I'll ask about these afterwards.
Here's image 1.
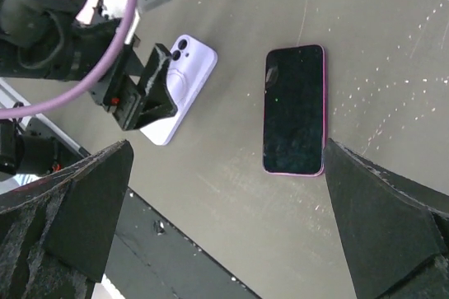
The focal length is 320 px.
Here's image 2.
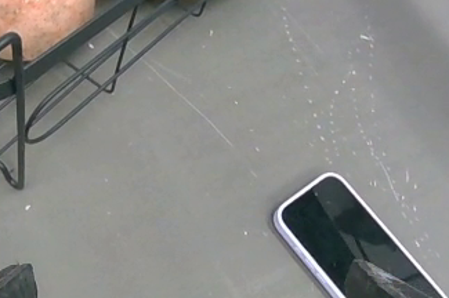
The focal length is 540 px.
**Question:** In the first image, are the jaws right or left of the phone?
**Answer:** Left.

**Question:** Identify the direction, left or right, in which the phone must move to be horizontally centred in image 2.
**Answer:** Left.

